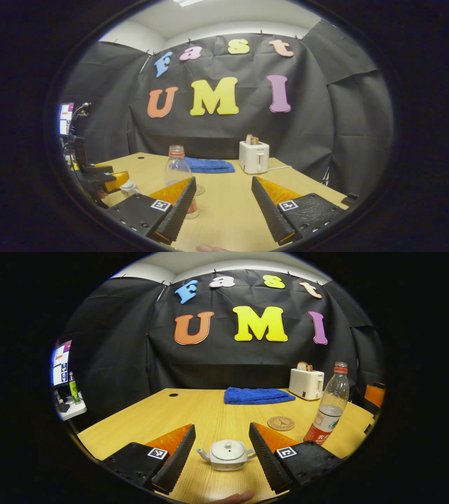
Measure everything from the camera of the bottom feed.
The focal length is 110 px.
<question>From the camera's point of view, which is nearer: the surface at (186,308) or the tabletop at pixel (196,409)?</question>
<answer>The tabletop at pixel (196,409), it seems.</answer>
<question>Which has the larger depth value, the surface at (217,303) or the surface at (301,398)?</question>
<answer>The surface at (217,303) is further.</answer>
<question>For this image, determine the depth of the surface at (284,412).</question>
<answer>It's roughly 36.4 centimetres from the lens.</answer>
